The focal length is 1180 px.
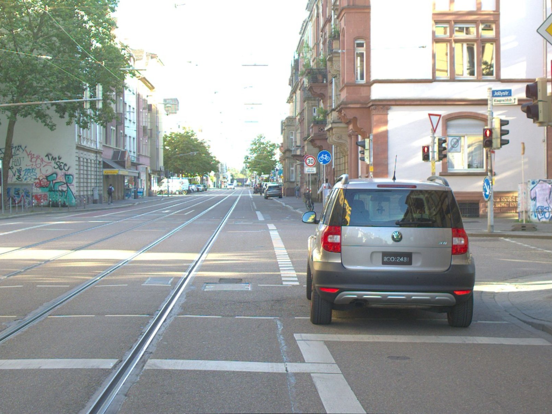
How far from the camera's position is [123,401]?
28.4 ft

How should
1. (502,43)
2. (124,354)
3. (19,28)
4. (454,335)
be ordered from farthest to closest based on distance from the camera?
1. (19,28)
2. (502,43)
3. (454,335)
4. (124,354)

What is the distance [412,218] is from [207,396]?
4.32m

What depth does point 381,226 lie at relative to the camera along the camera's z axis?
12346 mm

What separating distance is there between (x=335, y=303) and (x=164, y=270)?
28.8 ft

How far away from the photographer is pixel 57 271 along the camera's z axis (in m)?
21.3

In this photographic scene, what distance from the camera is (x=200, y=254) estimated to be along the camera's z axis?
25631 millimetres

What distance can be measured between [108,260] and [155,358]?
46.0ft

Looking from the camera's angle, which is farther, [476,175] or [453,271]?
[476,175]

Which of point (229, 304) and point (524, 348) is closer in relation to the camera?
point (524, 348)

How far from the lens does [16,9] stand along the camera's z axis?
71878 millimetres

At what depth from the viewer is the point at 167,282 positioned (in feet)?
60.9

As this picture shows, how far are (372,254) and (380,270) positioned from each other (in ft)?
0.62

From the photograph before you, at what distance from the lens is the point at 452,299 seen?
1231cm

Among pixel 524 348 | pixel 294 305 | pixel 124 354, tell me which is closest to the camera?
pixel 124 354

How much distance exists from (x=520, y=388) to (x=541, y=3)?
40874mm

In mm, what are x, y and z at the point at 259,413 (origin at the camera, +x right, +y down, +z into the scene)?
(-115, 1420, 8209)

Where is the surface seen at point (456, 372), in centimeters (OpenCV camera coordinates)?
(156, 142, 1018)

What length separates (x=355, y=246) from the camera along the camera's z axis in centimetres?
1243

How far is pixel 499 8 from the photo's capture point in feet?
159

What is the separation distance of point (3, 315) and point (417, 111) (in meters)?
35.7

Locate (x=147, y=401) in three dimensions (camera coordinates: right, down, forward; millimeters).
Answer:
(-932, 1397, 8552)
